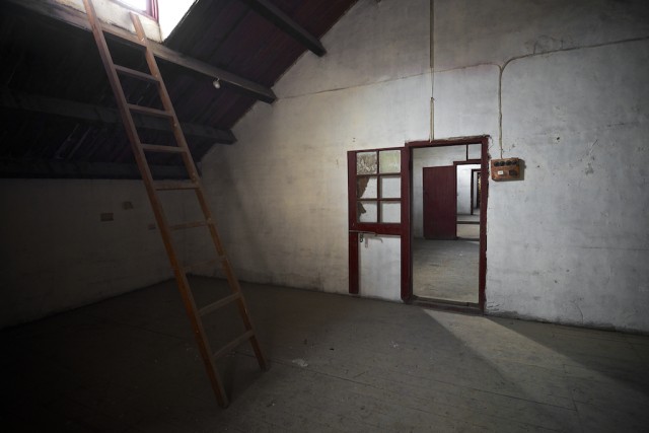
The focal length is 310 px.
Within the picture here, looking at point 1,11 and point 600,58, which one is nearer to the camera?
point 1,11

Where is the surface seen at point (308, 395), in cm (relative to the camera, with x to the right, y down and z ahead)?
(-12, 138, 241)

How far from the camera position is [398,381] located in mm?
2551

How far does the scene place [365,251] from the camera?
14.4ft

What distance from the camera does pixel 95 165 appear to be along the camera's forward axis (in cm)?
440

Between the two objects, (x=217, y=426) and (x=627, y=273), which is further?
(x=627, y=273)

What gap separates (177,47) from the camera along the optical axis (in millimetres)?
3371

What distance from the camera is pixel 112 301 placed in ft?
15.2

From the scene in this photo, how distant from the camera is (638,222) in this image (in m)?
3.15

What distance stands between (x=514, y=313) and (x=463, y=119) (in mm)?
2357

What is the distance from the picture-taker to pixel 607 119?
3174mm

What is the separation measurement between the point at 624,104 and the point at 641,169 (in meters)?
0.67

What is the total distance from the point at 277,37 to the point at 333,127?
4.39 feet

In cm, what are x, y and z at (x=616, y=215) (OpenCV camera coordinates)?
(299, -1, 321)

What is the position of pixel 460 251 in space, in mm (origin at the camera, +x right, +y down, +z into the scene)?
(3052, 794, 7020)

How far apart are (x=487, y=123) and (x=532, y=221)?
1.23 m

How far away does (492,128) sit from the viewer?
360 cm

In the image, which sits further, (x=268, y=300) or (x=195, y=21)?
(x=268, y=300)

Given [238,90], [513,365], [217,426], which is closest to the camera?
[217,426]

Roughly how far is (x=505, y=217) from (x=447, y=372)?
1940 millimetres

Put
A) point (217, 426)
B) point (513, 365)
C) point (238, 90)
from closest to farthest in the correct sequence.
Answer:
point (217, 426) < point (513, 365) < point (238, 90)

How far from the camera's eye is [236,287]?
270 cm

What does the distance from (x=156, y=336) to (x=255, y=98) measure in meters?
3.52
